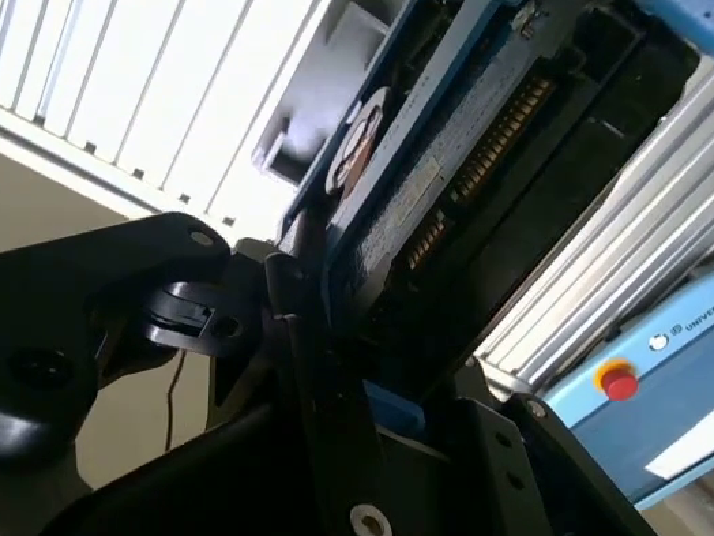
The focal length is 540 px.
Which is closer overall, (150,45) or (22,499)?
(22,499)

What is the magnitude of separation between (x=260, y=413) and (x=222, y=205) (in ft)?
1.238

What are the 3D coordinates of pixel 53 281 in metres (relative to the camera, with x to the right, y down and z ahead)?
(-0.048, 0.002, 0.083)

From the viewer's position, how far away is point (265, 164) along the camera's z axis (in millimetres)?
410

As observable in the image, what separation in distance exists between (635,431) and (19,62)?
63.6 cm

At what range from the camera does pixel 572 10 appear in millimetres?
97

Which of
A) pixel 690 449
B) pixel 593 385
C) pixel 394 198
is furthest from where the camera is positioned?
pixel 690 449

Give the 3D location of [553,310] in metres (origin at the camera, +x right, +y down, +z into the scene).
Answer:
(0.185, 0.040, 0.515)

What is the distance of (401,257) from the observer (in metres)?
0.114

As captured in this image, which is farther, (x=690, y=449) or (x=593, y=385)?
(x=690, y=449)

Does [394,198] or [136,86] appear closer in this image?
[394,198]

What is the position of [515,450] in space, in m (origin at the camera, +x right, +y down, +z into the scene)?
(0.029, 0.034, 0.100)

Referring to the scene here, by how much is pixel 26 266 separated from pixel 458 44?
0.328 feet

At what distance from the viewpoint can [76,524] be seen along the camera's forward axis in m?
0.059

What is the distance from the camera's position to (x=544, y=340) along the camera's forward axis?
0.531m

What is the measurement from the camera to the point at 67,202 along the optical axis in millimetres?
438

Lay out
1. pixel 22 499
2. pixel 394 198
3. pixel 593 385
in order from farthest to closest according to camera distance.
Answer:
pixel 593 385 > pixel 394 198 > pixel 22 499

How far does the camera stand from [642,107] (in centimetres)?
9.5

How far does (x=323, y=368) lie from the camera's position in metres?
0.094

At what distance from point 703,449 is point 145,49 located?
2.132ft

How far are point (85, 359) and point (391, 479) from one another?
47 millimetres

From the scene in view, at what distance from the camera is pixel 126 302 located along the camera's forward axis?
0.312 ft
